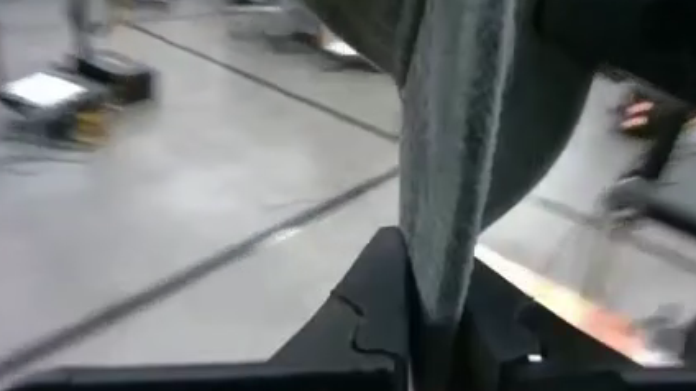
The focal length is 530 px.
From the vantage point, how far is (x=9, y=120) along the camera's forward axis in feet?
10.21

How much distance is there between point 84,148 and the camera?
2956mm

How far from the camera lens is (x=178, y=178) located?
2.79m

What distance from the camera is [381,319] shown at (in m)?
0.07

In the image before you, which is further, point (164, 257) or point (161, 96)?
point (161, 96)

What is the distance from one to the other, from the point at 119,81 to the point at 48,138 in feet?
1.91

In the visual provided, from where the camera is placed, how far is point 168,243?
91.29 inches

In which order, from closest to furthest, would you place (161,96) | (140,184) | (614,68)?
(614,68) < (140,184) < (161,96)

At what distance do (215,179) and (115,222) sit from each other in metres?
0.59

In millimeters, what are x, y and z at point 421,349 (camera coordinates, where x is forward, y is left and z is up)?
(83, -11, -24)

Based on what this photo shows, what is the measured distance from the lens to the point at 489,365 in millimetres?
66

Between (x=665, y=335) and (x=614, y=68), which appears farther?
(x=665, y=335)

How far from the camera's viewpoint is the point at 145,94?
354.6cm

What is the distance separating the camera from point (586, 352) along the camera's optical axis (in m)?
0.06

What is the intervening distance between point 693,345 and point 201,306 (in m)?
1.72

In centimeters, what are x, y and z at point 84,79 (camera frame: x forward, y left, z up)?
(334.1, 164.0, 72.4)

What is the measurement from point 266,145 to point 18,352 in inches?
71.20

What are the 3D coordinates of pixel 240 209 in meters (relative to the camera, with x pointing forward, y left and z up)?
(2.620, 0.518, -0.064)

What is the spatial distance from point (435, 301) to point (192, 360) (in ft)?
6.10

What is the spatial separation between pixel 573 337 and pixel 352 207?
2.69 meters

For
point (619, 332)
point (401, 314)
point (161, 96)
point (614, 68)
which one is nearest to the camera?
point (401, 314)

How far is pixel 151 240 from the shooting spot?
91.74 inches

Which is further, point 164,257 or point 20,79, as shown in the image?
point 20,79
